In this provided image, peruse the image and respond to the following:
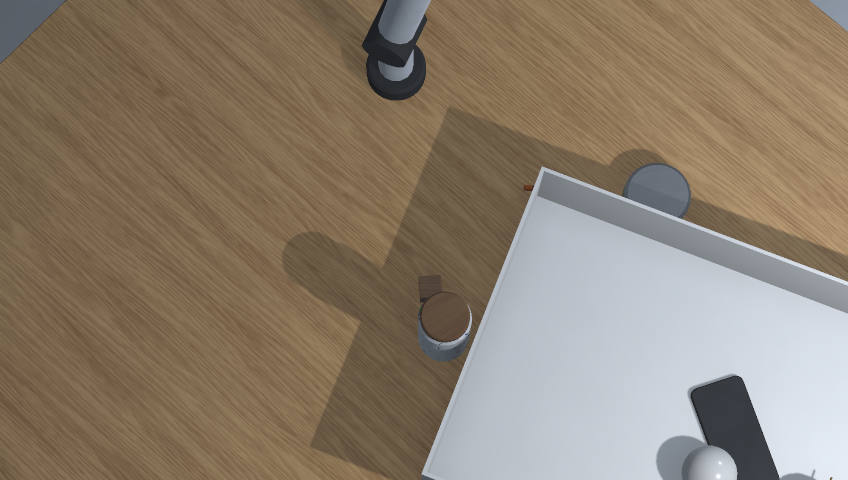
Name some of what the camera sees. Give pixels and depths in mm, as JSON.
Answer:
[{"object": "jar", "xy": [444, 326], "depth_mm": 1831}]

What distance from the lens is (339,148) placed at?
203.4cm

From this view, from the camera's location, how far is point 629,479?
6.342 feet

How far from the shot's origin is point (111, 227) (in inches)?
79.07

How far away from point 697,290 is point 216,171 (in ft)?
2.088

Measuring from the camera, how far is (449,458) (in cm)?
193.8

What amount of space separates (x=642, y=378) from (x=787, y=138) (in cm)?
37.3

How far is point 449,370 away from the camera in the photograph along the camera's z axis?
196.7cm

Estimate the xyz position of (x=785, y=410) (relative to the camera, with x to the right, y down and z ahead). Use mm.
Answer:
(452, 213, 1953)

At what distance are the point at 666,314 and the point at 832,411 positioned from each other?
237 mm

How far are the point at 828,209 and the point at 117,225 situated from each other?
3.005 feet

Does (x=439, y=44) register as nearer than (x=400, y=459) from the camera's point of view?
No

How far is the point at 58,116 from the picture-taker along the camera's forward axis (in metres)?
2.043

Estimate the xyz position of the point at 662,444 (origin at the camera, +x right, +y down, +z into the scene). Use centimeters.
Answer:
(29.6, 25.4, 194.3)

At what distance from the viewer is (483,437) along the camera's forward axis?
194.5cm

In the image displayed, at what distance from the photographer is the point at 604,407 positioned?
76.91 inches
